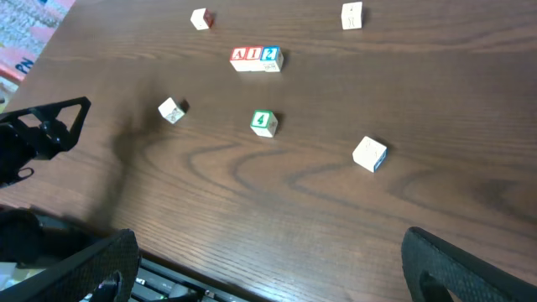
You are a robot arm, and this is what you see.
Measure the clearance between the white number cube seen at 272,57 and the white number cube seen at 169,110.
16.6 cm
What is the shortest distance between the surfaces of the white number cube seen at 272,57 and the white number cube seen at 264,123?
9.4 cm
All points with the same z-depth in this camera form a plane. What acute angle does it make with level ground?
30 degrees
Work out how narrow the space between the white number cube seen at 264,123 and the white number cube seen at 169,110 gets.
15.8 cm
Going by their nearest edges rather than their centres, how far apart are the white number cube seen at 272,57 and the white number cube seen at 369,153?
20.0 cm
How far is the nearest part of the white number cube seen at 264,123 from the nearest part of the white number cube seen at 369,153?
12.8 cm
